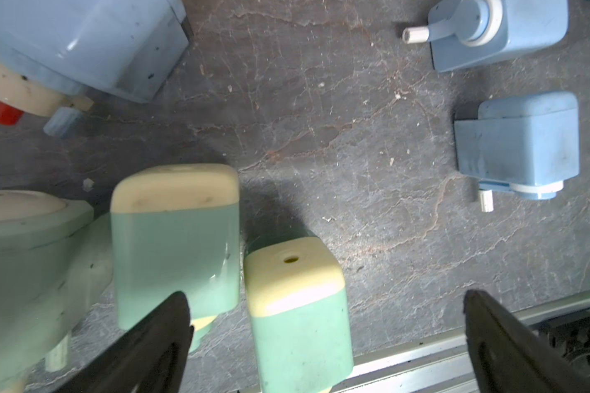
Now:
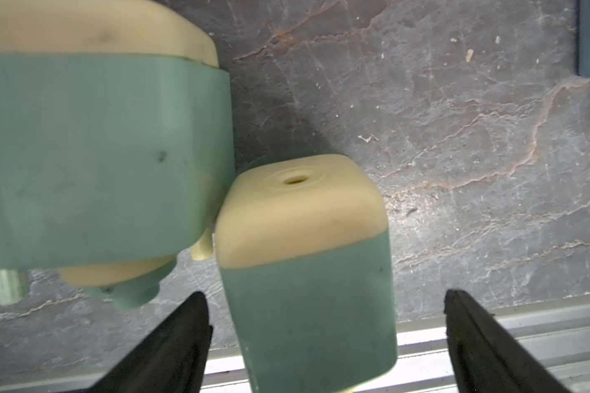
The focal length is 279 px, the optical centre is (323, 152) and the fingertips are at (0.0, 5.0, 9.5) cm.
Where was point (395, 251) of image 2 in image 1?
[350, 299]
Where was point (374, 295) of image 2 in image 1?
[339, 326]
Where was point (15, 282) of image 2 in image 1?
[65, 351]
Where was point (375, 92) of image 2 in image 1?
[333, 187]
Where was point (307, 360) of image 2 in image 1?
[302, 371]
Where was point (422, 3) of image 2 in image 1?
[361, 131]
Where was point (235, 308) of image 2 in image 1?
[260, 341]
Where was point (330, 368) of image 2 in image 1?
[314, 376]
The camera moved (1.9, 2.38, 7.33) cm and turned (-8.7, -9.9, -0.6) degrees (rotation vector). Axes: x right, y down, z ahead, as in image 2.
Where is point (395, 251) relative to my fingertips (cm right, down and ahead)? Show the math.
In image 1: (350, 299)
Lens distortion: small
Corrected for the turn = (350, 299) rotated by (8.7, 9.9, 0.6) degrees = (395, 252)
Shift in y = 252 - 251 = 1 px, too small to triangulate
Depth ≈ 17.3 cm
Right of the camera ≈ 4.5 cm
Down from the camera ≈ 5.7 cm
Offset = (right, down, depth) - fingertips = (4.5, 5.7, 17.3) - (0.0, 5.0, 9.5) = (4.5, 0.7, 7.8) cm
Between the fingers? no
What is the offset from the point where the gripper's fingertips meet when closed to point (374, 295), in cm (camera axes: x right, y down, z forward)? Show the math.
In image 1: (339, 326)
Lens distortion: small, but non-square pixels can throw off triangulation
Depth ≈ 8.5 cm
Right of the camera ≈ 1.6 cm
Down from the camera ≈ 4.1 cm
Offset = (right, down, depth) - fingertips = (1.6, 4.1, 8.5) - (0.0, 5.0, 9.5) = (1.6, -0.9, -1.0) cm
Between the fingers? maybe
